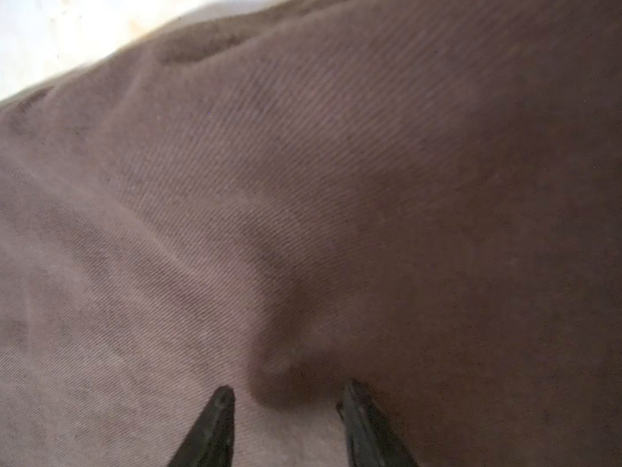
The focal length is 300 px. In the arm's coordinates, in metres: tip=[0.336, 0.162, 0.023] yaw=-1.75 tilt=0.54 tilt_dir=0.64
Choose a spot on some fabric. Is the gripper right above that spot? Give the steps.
Fabric: pixel (384, 185)
Going straight down, the gripper lands at: (296, 395)
Offset right in the picture ≈ 0.027 m
Offset up in the picture ≈ 0.067 m
Picture right, in the arm's axes = (cos(yaw), sin(yaw)) = (cos(-1.75), sin(-1.75)) = (-0.178, -0.984)
Picture up, in the arm's axes = (-sin(yaw), cos(yaw)) = (0.984, -0.178)
Move = offset right × picture right + offset up × picture up = 0.027 × (-0.178, -0.984) + 0.067 × (0.984, -0.178) = (0.061, -0.038) m
New position = tip + move = (0.336, 0.162) + (0.061, -0.038) = (0.397, 0.124) m
Length of the move = √(0.061² + (-0.038)²) = 0.072 m
Lined up (within 0.02 m)? 0.072 ≥ 0.02, so no
